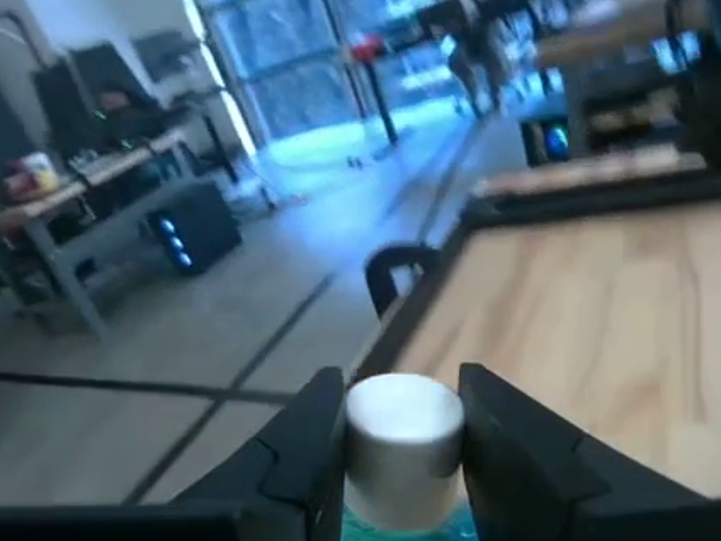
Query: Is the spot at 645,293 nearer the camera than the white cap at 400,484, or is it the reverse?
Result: white cap at 400,484
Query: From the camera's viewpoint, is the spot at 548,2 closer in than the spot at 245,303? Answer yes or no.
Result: no
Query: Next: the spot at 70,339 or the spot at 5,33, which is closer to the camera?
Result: spot at 70,339
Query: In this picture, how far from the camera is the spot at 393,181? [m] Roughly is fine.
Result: 3.9
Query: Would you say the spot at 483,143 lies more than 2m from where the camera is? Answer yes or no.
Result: yes
